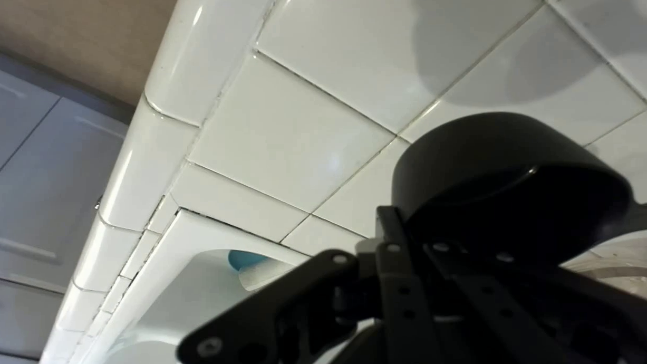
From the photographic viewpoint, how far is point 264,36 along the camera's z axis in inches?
8.71

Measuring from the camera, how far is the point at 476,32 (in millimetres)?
212

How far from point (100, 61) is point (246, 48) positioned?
1.389m

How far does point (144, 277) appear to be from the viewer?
444 millimetres

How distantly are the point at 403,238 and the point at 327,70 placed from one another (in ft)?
0.443

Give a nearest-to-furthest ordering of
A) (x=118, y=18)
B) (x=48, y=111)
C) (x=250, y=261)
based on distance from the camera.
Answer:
(x=250, y=261)
(x=118, y=18)
(x=48, y=111)

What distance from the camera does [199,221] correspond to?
1.160 feet

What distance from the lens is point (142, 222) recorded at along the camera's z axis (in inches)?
14.33

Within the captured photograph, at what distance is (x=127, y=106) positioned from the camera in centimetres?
151.6

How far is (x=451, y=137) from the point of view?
6.39 inches

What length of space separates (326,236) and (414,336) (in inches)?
11.34

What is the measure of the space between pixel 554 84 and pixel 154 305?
622 mm

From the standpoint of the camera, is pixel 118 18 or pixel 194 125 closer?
pixel 194 125

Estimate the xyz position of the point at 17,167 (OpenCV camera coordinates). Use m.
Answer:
(-1.020, -0.048, 1.309)

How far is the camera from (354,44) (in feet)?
0.723

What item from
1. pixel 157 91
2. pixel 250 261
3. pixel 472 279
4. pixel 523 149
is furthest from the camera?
pixel 250 261

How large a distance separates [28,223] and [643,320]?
161.8cm

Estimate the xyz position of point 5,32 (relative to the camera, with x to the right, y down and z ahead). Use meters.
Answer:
(-1.040, -0.489, 1.285)

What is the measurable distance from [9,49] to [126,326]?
128.1cm

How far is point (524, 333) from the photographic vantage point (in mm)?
80

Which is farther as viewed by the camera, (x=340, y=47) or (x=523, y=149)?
(x=340, y=47)

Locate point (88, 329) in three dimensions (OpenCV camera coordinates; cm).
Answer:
(-34.5, 21.8, 57.4)
